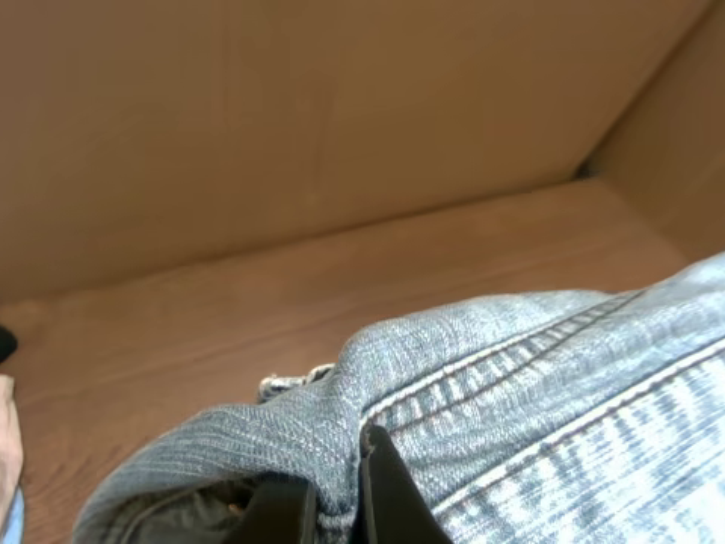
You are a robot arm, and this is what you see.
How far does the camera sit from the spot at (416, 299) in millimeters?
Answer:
The spot at (416, 299) sits about 797 millimetres away.
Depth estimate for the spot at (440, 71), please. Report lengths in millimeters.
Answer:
Maybe 655 millimetres.
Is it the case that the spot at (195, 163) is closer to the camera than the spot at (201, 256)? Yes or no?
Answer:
Yes
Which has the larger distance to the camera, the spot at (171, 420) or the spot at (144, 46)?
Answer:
Looks like the spot at (171, 420).
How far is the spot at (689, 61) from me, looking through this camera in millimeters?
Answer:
876 millimetres or so.
